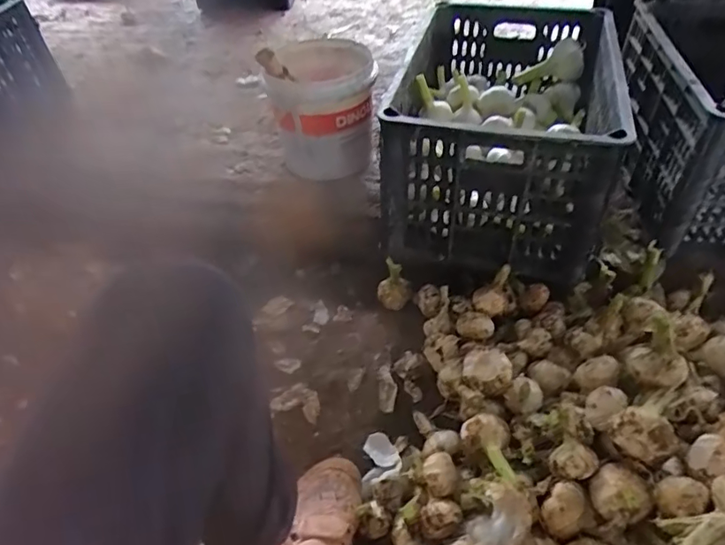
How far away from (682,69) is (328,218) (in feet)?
2.086

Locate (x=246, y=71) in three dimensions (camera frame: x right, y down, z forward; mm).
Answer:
(-303, -525, 1353)

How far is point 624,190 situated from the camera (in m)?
0.840

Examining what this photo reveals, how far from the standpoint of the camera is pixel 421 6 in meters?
1.492

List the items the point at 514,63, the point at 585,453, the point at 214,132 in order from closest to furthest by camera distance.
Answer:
the point at 585,453, the point at 514,63, the point at 214,132

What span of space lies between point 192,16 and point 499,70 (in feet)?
4.538

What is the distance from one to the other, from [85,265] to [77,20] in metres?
1.027

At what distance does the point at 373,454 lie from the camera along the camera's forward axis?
0.683 m

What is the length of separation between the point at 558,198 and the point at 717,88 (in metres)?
0.623

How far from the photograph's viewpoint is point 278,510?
0.476 m

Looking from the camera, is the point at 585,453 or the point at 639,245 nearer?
the point at 585,453

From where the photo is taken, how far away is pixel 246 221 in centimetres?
112.2

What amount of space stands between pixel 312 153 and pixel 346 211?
0.409ft

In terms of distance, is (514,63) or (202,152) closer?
(514,63)

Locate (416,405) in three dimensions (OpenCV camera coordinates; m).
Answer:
(0.075, 0.184, 0.719)

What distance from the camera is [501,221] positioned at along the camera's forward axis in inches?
27.69

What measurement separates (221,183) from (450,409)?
2.155 ft

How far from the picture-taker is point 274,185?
41.79 inches

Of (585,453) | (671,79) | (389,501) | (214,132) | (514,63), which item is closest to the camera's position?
(585,453)

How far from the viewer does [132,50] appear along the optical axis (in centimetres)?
161.4

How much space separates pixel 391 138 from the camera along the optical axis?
64.1cm

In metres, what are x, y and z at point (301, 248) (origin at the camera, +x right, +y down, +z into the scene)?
(-0.132, -0.053, 1.130)

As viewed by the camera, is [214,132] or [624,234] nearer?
[624,234]
